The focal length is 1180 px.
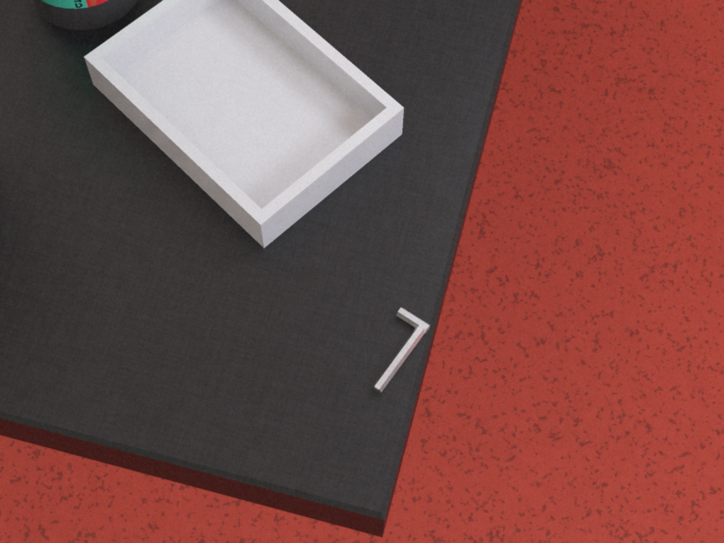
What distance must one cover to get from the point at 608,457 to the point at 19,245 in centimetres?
80.3

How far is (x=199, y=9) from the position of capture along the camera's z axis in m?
0.520

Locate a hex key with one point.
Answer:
[404,349]

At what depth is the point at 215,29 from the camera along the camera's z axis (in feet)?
1.701

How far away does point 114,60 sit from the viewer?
19.66 inches

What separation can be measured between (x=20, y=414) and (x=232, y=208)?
0.114 m

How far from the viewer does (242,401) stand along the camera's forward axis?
446 millimetres

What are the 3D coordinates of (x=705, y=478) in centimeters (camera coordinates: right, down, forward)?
(33.4, 20.1, 114.8)

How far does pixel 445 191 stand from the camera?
1.597ft

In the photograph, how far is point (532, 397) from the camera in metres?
1.183

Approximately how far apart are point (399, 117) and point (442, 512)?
2.337 feet

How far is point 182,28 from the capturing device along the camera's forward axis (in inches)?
20.41

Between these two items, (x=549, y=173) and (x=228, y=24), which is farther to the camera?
(x=549, y=173)

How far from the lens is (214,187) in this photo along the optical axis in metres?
0.471

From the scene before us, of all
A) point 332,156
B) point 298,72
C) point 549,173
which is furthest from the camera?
point 549,173

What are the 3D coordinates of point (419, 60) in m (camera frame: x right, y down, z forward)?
(0.025, -0.092, 0.516)

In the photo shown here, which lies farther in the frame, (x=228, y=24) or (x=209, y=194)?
(x=228, y=24)

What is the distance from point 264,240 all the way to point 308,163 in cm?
4.1
